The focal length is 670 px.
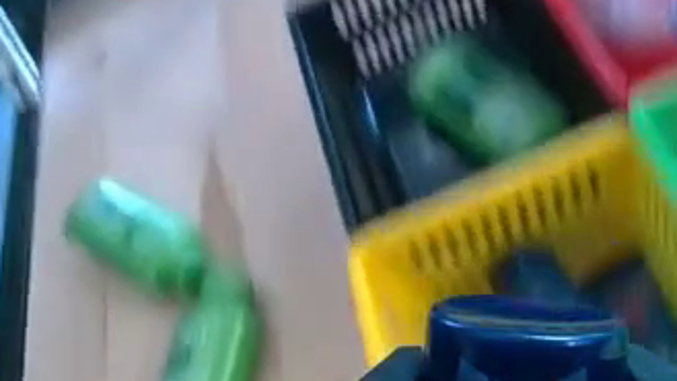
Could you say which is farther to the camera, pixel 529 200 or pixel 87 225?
pixel 87 225

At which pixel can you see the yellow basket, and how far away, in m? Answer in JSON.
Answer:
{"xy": [478, 241], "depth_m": 0.243}

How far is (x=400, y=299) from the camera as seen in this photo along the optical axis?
9.72 inches

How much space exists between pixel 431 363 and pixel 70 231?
0.330 meters

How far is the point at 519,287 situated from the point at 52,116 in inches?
14.87

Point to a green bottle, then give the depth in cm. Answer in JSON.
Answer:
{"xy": [478, 97], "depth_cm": 29.8}

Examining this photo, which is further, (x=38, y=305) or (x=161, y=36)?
(x=161, y=36)

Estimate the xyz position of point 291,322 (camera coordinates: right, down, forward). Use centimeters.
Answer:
(-2.1, 6.1, 31.0)

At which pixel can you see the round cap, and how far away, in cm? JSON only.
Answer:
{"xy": [523, 340], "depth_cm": 7.7}

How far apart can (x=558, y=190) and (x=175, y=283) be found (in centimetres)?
19.0

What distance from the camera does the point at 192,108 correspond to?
1.421ft

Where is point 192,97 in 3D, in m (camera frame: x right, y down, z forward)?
(-0.087, -0.056, 0.439)

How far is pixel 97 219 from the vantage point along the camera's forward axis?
37.0 centimetres

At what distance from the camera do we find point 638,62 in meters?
0.273

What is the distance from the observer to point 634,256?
236 mm

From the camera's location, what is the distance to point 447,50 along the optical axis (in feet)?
1.060

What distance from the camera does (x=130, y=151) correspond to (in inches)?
17.14

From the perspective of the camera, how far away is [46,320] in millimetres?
383

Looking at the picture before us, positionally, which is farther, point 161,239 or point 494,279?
point 161,239

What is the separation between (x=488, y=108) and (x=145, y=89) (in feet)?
0.843
